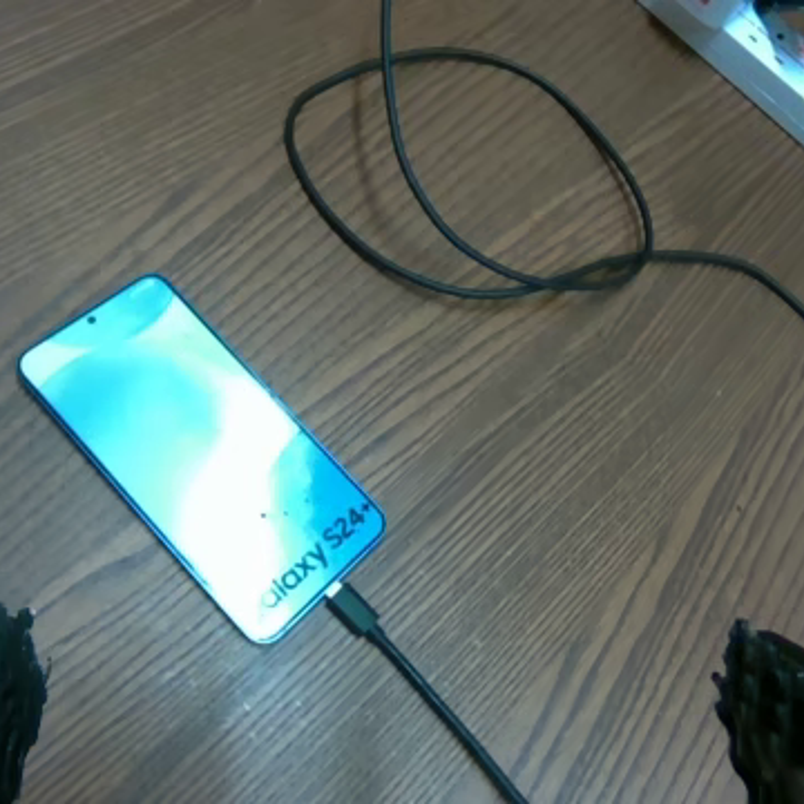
Operator: How wide is the phone at 249,501 from the gripper's point of view?
Robot: The phone at 249,501: about 7.3 centimeters.
Operator: I'm curious how long the phone at 249,501 is.
Robot: Roughly 15.7 centimeters.
